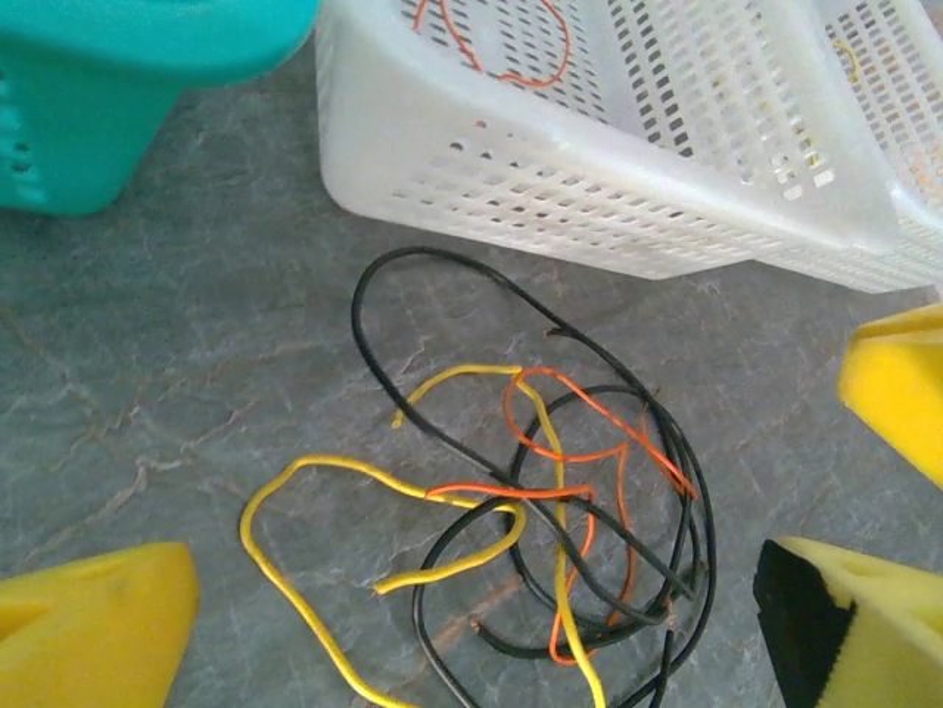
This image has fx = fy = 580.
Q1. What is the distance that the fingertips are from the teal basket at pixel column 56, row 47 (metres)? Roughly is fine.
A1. 0.10 metres.

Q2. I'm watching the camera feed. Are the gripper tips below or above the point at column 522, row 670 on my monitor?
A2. Above.

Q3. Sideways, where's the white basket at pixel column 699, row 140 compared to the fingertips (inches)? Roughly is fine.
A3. Right: 5 inches.

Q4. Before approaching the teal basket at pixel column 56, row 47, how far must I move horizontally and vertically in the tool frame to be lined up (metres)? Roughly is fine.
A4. Left: 0.06 metres, up: 0.08 metres.

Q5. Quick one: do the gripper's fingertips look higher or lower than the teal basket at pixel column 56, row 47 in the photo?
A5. Lower.

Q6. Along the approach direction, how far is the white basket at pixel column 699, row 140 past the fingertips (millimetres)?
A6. 272 millimetres.

